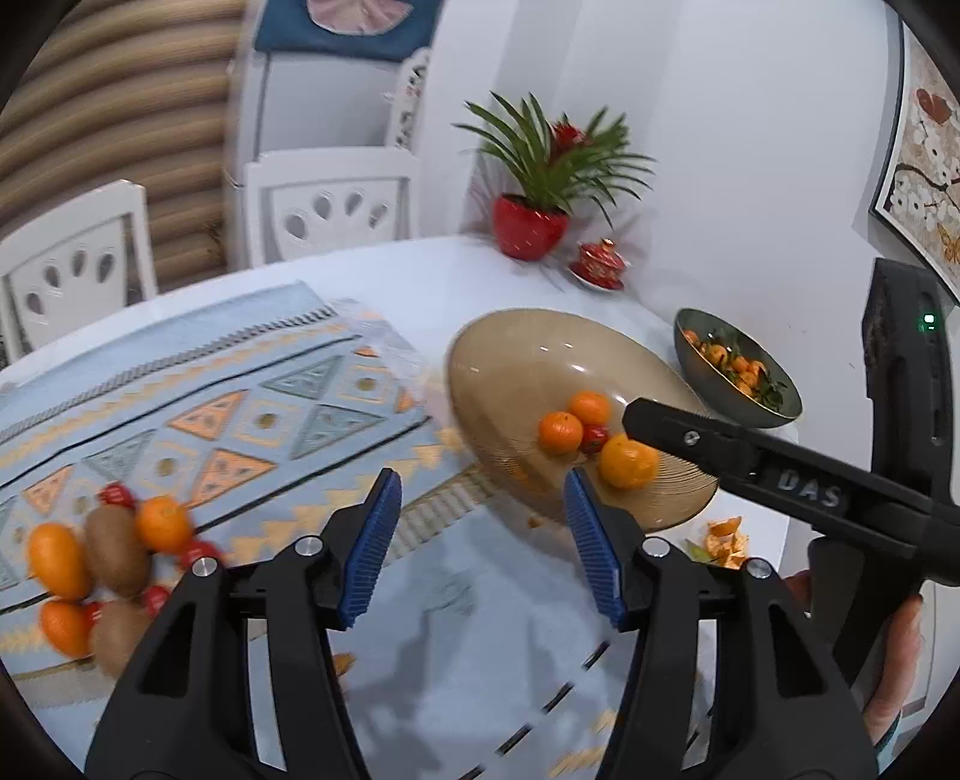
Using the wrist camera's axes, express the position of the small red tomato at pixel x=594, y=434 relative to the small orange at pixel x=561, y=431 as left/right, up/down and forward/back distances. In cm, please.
3.7 centimeters right, then 0.6 centimeters down, then 1.8 centimeters forward
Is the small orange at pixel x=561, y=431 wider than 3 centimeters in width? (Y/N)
Y
